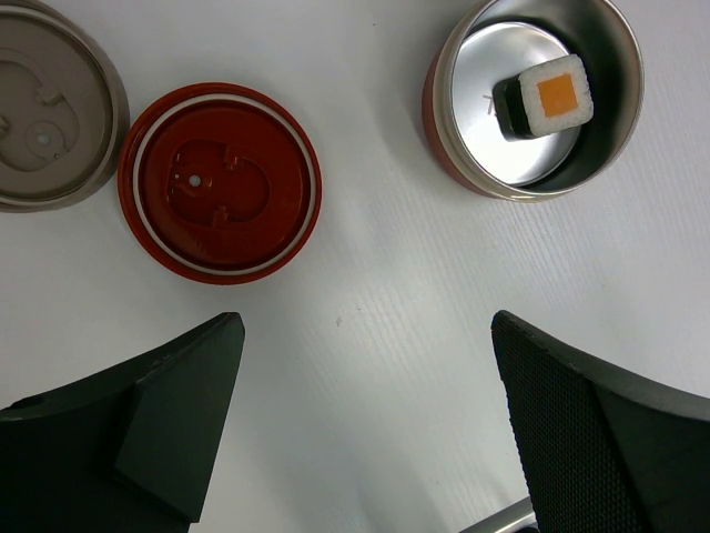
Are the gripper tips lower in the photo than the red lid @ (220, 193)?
Yes.

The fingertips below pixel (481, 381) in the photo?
No.

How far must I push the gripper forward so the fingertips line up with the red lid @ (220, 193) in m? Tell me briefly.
The red lid @ (220, 193) is 0.125 m ahead.

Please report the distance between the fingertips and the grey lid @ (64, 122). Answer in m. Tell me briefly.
The grey lid @ (64, 122) is 0.226 m away.

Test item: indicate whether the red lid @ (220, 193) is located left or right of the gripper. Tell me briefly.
Going by the photo, left.

